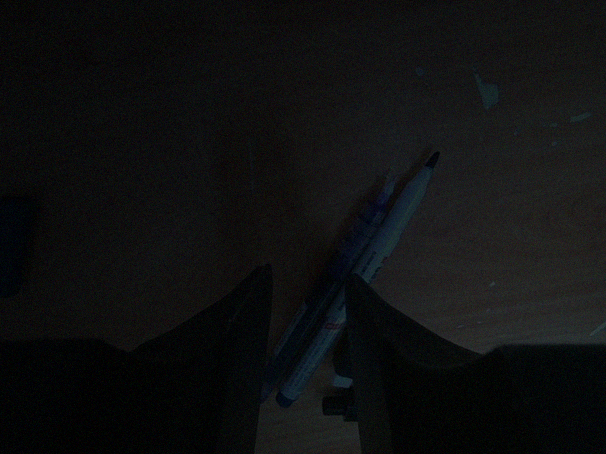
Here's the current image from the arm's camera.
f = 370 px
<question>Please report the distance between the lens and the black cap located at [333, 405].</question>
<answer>About 18.0 centimetres.</answer>
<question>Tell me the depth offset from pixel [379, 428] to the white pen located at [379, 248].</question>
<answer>The white pen located at [379, 248] sits 8.1 centimetres further back.</answer>
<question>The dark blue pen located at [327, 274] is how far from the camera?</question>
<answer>That's 15.5 centimetres.</answer>
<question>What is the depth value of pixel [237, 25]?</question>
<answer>I'd say 12.3 centimetres.</answer>
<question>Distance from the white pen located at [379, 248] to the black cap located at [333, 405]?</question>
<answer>About 8.5 centimetres apart.</answer>
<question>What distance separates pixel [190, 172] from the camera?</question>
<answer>14.0 centimetres, roughly.</answer>
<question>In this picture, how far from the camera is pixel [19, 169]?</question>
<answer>Depth: 13.4 centimetres.</answer>
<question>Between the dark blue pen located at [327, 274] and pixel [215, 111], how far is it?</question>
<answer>Best guess: 7.7 centimetres.</answer>
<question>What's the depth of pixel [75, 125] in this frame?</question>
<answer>Roughly 13.0 centimetres from the viewpoint.</answer>
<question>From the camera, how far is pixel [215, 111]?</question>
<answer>Pixel [215, 111] sits about 13.3 centimetres away.</answer>
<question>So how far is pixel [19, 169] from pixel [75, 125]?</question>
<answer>My estimate is 2.8 centimetres.</answer>
